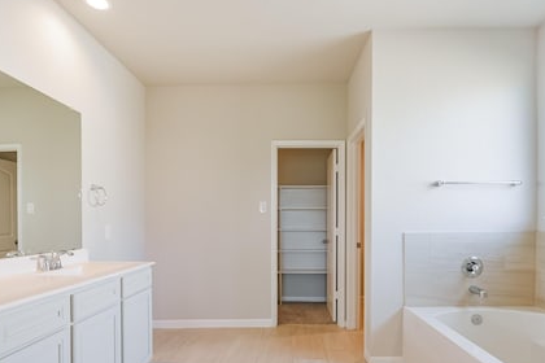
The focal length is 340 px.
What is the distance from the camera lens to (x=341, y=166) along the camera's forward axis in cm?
369

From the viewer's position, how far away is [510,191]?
2.58 metres

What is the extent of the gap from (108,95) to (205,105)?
3.30ft

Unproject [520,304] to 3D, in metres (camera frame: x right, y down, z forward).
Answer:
(1.91, 0.94, 2.49)

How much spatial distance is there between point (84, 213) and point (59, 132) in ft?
1.98

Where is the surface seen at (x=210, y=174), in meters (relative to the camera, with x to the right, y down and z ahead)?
(-0.66, -0.06, 3.71)

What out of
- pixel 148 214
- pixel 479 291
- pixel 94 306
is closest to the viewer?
pixel 94 306

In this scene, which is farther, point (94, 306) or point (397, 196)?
point (397, 196)

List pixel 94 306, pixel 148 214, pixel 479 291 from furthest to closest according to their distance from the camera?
pixel 148 214 > pixel 479 291 > pixel 94 306

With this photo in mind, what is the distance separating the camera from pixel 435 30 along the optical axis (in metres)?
2.74

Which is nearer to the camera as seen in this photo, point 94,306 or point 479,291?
point 94,306

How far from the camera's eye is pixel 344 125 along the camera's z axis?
3.75 metres

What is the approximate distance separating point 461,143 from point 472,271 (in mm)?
983

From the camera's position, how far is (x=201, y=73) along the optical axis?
3501mm

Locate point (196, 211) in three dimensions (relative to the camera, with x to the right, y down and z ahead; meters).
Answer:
(-0.81, 0.34, 3.68)

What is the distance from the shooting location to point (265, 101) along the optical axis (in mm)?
3776

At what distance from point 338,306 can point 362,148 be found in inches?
68.5

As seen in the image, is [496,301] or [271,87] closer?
[496,301]

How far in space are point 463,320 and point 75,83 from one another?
10.9 ft

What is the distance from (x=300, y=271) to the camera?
4595mm

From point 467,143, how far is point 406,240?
2.87 feet

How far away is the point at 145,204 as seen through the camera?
3.69 metres

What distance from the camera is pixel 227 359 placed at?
2.69 metres
